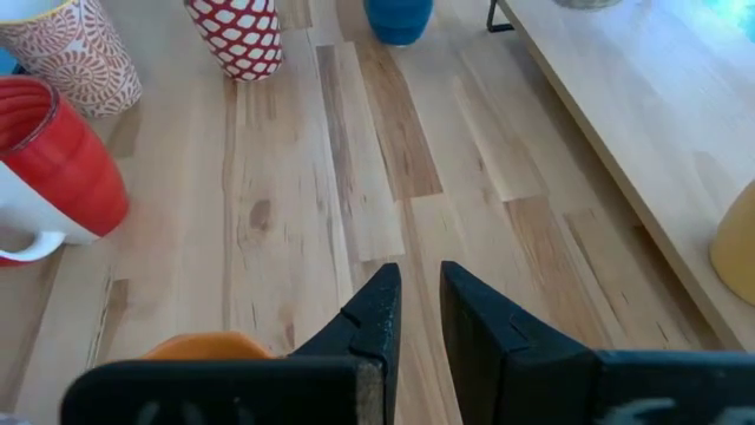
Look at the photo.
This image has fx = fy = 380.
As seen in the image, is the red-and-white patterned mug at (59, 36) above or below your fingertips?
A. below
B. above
B
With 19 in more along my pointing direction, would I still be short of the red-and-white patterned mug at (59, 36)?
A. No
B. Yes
A
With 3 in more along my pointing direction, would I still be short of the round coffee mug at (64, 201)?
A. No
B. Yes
B
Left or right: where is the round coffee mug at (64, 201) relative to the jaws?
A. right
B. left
B
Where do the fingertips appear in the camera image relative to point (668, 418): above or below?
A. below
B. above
B
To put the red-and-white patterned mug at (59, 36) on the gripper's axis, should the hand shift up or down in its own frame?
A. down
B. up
B
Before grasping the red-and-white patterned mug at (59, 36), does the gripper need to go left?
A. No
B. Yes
B
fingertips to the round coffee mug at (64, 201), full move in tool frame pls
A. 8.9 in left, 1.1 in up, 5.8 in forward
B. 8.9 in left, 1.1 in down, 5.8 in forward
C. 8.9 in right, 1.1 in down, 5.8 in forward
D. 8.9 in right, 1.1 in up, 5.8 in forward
B
